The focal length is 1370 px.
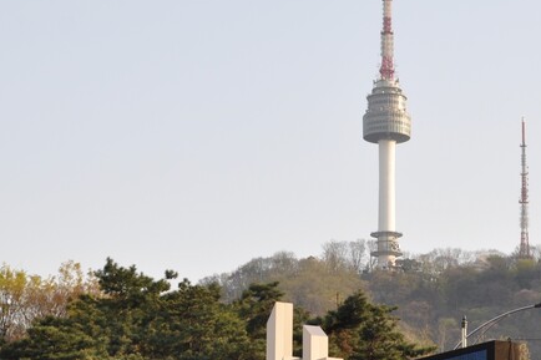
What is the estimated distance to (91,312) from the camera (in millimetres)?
61477

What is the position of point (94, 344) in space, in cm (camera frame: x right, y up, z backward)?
(-730, -682, -5643)

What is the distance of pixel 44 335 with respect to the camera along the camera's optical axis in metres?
56.7

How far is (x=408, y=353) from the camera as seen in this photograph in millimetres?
56212

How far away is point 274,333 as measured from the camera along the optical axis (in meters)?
28.0

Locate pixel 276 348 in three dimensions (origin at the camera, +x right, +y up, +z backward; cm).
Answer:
(11, -339, -2754)

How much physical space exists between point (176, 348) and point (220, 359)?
12.5 feet

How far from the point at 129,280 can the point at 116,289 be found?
822 millimetres

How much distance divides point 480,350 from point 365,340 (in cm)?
3491

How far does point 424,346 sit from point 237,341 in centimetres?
1098

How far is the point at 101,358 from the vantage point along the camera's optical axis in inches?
2147

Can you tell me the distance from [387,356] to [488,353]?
3434 cm

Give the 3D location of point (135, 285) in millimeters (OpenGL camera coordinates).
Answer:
(-6433, -5044, -64947)

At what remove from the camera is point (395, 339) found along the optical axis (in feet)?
186

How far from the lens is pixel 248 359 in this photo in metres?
55.0

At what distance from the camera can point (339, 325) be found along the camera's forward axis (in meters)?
55.9

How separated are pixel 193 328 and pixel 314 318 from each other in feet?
18.3

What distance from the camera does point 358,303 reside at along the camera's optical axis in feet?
183
